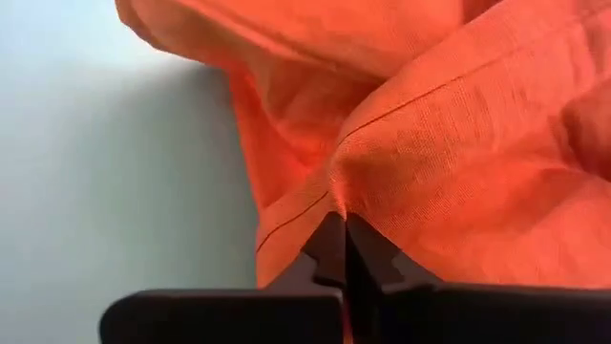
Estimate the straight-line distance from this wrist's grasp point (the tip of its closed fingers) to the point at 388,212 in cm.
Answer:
2.0

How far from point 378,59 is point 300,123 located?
4.3cm

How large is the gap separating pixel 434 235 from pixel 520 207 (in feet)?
0.149

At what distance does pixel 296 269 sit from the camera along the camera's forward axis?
0.215 feet

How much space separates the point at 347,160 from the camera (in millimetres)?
101

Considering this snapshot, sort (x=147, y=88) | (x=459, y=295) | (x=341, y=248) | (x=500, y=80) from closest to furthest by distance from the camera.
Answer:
(x=459, y=295) < (x=341, y=248) < (x=500, y=80) < (x=147, y=88)

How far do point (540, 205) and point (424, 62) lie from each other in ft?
0.288

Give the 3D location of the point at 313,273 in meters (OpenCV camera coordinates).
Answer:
(0.001, 0.021, 0.063)

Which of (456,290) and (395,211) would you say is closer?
(456,290)

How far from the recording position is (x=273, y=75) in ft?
0.394

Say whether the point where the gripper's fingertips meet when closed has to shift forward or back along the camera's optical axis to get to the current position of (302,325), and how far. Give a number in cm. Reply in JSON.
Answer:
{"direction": "back", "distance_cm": 7.4}

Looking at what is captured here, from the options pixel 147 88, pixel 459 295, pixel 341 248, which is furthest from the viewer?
pixel 147 88

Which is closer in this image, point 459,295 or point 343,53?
point 459,295

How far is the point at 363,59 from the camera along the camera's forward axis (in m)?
0.114

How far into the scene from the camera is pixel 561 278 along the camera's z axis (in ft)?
0.413

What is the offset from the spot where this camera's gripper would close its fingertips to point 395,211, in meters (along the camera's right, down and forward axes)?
(0.022, -0.004, 0.006)

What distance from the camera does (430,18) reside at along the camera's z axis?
0.373 ft

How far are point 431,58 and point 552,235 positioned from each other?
0.095 metres

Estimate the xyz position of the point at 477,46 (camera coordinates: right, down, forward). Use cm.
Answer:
(5.8, -4.4, 10.5)

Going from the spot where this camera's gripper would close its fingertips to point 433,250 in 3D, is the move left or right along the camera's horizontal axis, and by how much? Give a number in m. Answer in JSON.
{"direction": "right", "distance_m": 0.039}

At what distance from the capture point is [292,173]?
153mm

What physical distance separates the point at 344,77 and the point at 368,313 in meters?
0.084

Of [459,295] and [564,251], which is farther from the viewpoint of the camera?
[564,251]

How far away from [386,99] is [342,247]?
0.051 meters

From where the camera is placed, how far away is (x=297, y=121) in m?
0.138

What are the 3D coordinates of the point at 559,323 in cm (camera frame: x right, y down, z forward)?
(2.8, 1.7, 3.4)

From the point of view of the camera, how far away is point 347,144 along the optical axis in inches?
3.94
